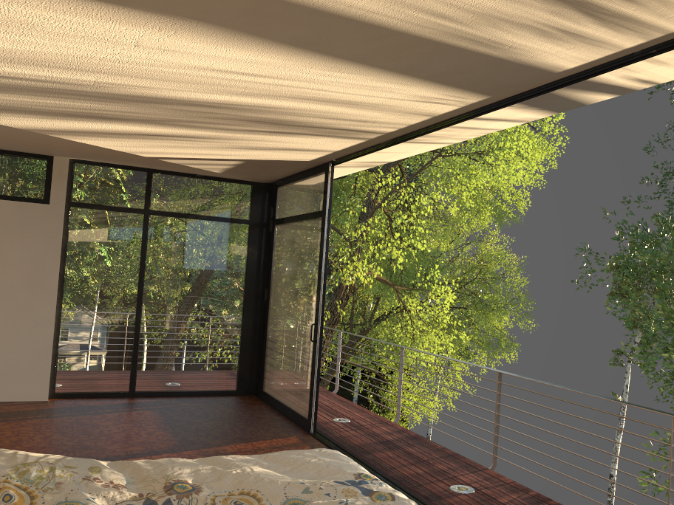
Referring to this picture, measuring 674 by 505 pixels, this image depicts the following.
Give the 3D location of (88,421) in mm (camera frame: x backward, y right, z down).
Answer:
(-6003, -2223, 1512)

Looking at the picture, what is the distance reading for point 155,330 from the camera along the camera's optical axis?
7.28 m

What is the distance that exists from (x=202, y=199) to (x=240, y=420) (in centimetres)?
256

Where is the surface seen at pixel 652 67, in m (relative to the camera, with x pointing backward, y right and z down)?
(-3.07, 1.53, -0.90)

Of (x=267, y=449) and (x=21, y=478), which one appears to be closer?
(x=21, y=478)

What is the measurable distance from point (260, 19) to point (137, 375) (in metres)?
5.86

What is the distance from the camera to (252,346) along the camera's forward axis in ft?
25.2

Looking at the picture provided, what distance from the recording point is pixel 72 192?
698 cm

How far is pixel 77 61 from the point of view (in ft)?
7.93

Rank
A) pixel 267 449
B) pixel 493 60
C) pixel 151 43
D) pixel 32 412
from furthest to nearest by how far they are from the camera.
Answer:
pixel 32 412, pixel 267 449, pixel 493 60, pixel 151 43

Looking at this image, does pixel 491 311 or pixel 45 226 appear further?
pixel 491 311

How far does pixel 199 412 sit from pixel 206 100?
4211 millimetres

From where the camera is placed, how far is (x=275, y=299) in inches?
285

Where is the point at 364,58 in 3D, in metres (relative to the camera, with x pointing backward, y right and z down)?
(-2.59, 0.11, -0.77)

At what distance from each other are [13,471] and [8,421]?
3999 millimetres

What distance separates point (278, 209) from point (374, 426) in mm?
2615

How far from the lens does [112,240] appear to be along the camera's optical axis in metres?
7.12

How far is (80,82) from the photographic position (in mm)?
2707

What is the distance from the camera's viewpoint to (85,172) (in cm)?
703

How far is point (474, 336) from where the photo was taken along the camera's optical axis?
19.0 m

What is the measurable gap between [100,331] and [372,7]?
5.91 meters

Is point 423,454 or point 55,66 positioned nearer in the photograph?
point 55,66

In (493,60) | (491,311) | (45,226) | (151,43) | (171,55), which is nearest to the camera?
(151,43)
